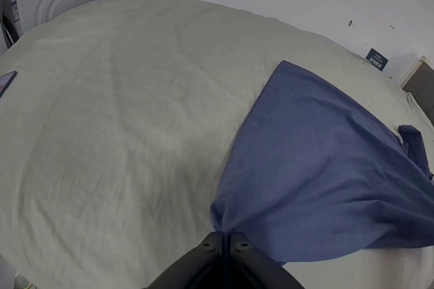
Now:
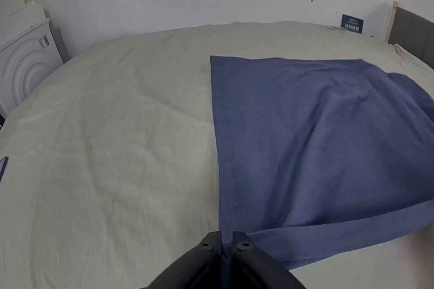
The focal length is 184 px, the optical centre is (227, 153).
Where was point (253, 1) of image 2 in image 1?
[296, 5]
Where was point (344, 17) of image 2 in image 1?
[372, 51]
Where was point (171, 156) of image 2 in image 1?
[202, 117]
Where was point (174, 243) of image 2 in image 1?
[194, 191]
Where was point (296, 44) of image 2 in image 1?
[323, 60]
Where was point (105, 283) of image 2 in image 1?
[112, 216]
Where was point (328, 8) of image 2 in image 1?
[360, 37]
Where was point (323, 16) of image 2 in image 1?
[353, 42]
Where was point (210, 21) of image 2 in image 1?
[250, 9]
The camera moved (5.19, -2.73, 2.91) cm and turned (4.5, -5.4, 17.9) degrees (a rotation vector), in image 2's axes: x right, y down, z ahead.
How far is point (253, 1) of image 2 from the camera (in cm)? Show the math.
In image 1: (296, 5)
Lens distortion: too large to triangulate
Depth by eye ≈ 76.3 cm
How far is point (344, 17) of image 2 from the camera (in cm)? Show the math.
In image 1: (372, 51)
Lens distortion: too large to triangulate
Depth by eye ≈ 76.8 cm
